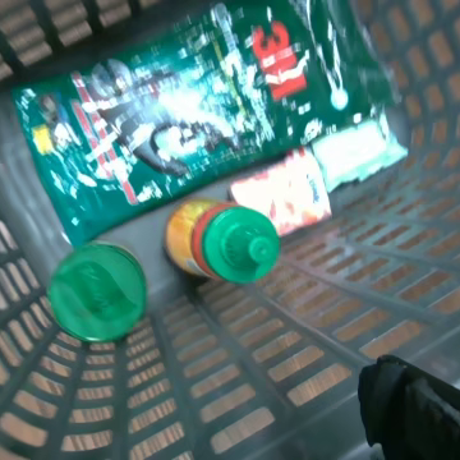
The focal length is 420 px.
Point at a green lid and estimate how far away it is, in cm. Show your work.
Position in the image: (99, 289)
Opposite edges: (49, 291), (146, 291)
Size in the image = 146 − 49 = 97 px
Real size ≈ 6.5 cm
Distance from the camera = focal length × real size ÷ size in the image = 420 × 6.5 ÷ 97 = 28.1 cm
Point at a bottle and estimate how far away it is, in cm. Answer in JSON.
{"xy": [220, 235], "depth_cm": 23.9}
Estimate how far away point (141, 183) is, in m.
0.35
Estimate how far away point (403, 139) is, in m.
0.36
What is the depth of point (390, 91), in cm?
34.5
